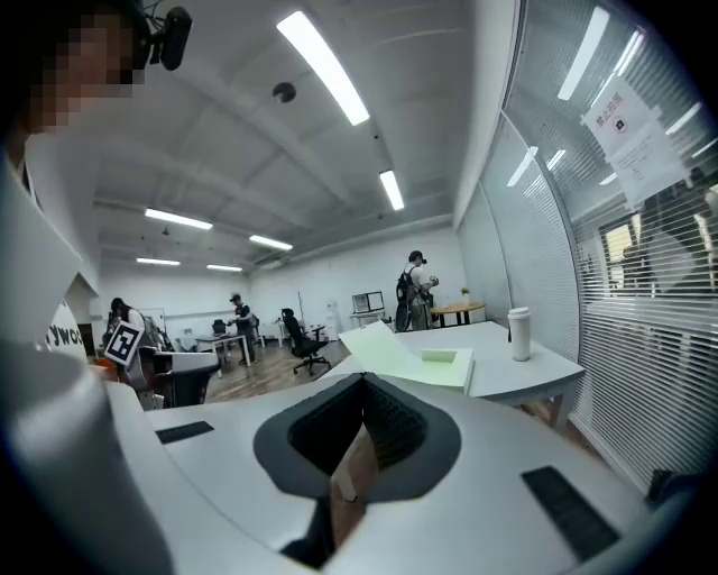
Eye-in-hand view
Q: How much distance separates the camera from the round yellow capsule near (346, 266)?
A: I can't tell, because I don't see any round yellow capsule.
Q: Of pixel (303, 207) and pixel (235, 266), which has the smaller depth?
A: pixel (303, 207)
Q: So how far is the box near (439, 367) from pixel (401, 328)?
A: 5.8 ft
